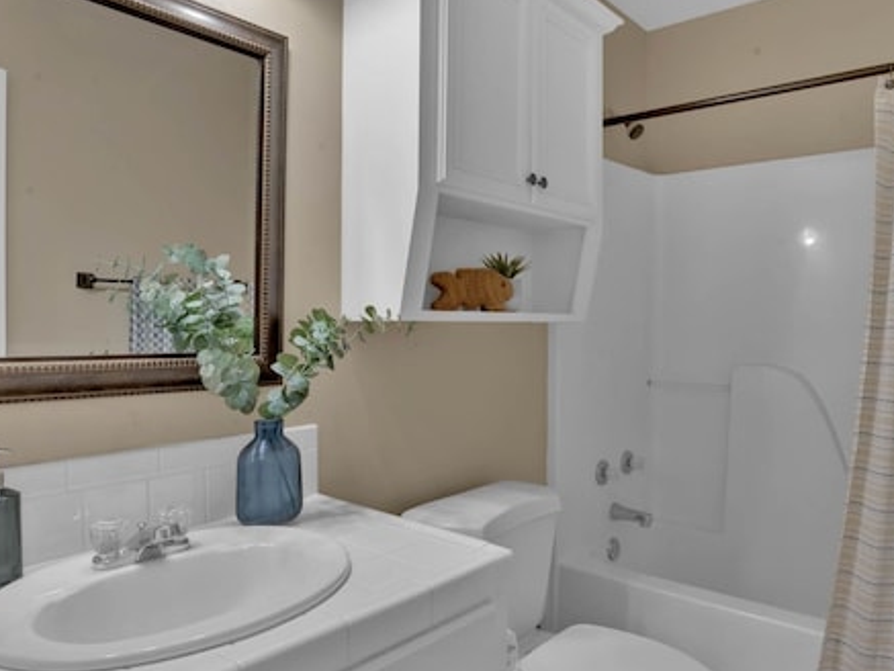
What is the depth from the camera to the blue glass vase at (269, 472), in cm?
138.3
